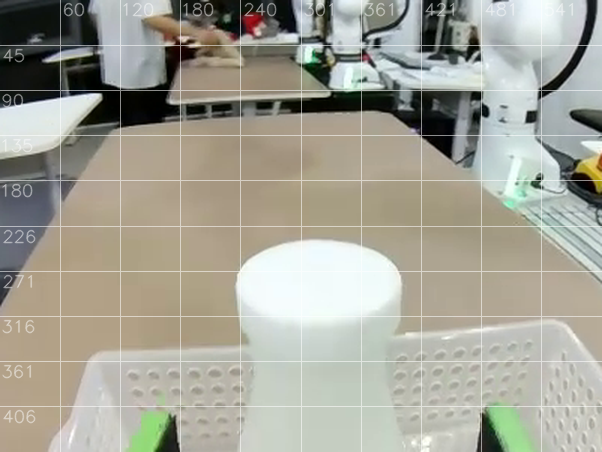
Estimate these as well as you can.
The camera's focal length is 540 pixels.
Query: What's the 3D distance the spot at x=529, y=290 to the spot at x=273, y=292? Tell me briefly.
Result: I get 400 millimeters.
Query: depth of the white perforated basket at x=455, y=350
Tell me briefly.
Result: It's about 307 millimeters away.
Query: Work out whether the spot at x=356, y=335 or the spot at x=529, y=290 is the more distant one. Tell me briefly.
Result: The spot at x=529, y=290 is further.
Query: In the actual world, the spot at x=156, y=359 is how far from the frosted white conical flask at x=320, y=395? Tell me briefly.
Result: They're about 160 millimeters apart.
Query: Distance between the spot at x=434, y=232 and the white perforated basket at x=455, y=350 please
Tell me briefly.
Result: roughly 307 millimeters
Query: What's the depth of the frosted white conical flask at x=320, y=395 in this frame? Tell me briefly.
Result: The camera is 152 millimeters from the frosted white conical flask at x=320, y=395.
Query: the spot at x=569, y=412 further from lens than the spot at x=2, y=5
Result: nope
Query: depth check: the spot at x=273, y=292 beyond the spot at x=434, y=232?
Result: nope
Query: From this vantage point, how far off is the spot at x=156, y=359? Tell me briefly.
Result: I'd estimate 285 millimeters.
